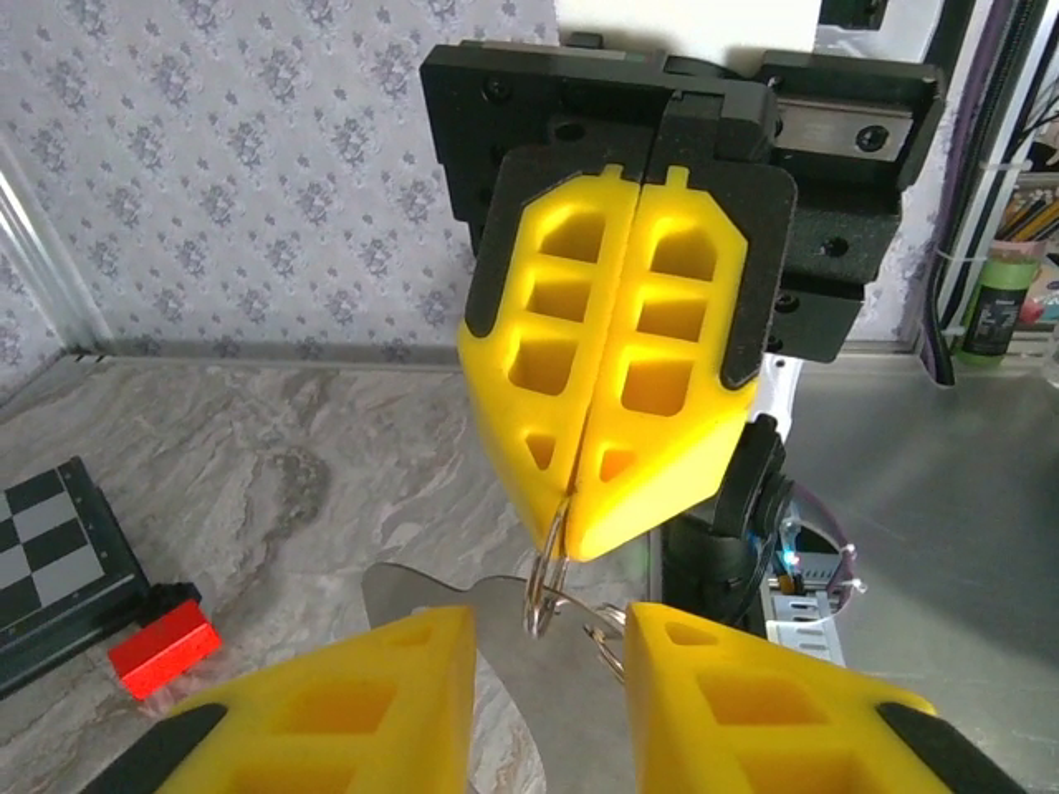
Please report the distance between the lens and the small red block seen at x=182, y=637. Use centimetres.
It's 44.2 cm away.
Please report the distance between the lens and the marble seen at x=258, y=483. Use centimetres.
It's 59.7 cm away.
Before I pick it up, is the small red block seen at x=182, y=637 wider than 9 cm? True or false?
False
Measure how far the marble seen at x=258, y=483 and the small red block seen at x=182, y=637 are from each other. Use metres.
Around 0.178 m, point to point.
